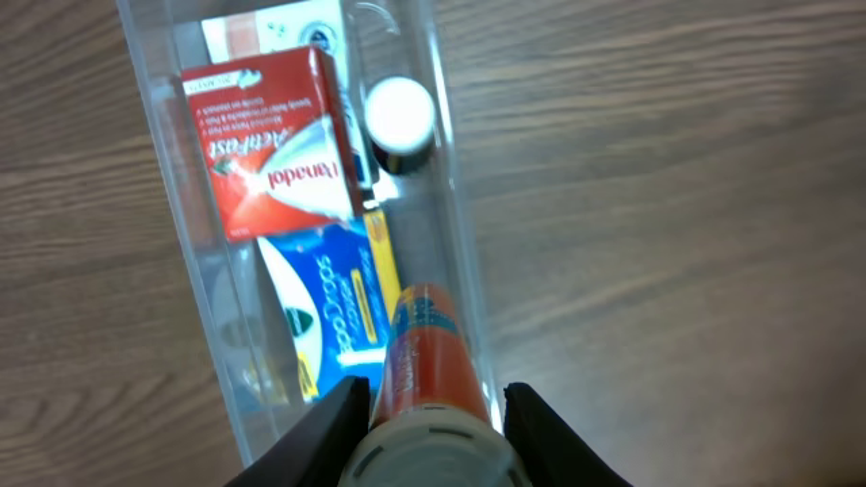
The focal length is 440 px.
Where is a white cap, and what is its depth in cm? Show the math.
Location: (435, 448)
Edges: (357, 447), (510, 447)
Size in pixels = 510 - 357 = 153 px
Physical size ~ 2.4 cm
Depth = focal length * physical size / size in pixels = 440 * 2.4 / 153 = 6.9 cm
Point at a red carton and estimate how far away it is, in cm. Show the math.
Location: (263, 99)
Edges: (254, 58), (290, 230)
Size in pixels = sqrt((290 - 254)**2 + (230 - 58)**2) = 176 px
Physical size ~ 8.6 cm
Depth = focal length * physical size / size in pixels = 440 * 8.6 / 176 = 21.5 cm
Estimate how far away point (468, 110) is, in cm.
29.2
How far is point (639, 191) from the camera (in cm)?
30.4
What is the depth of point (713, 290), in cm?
31.7
